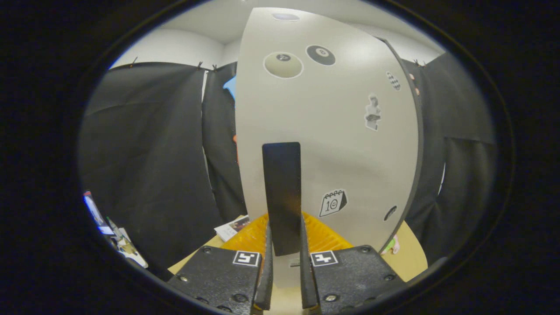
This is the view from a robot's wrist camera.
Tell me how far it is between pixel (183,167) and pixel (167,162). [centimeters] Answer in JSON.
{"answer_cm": 12.1}
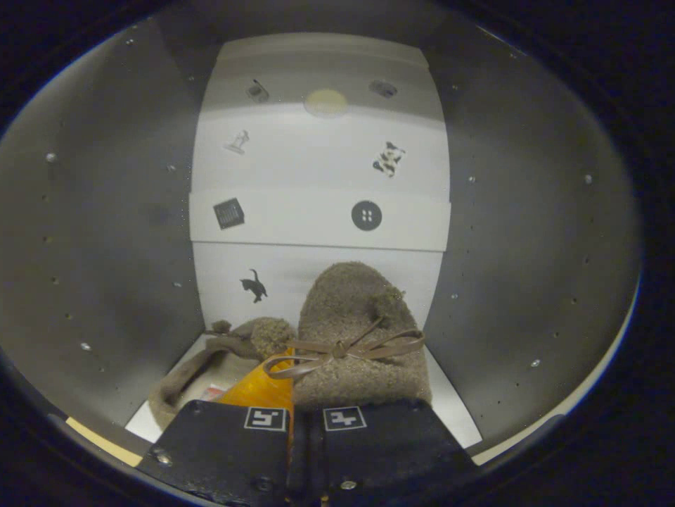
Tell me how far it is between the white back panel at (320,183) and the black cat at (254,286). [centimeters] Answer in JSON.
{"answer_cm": 17.6}
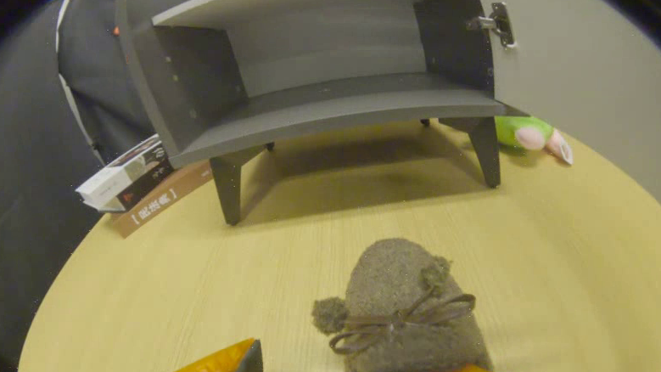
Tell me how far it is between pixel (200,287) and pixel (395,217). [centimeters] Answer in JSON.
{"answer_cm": 23.6}
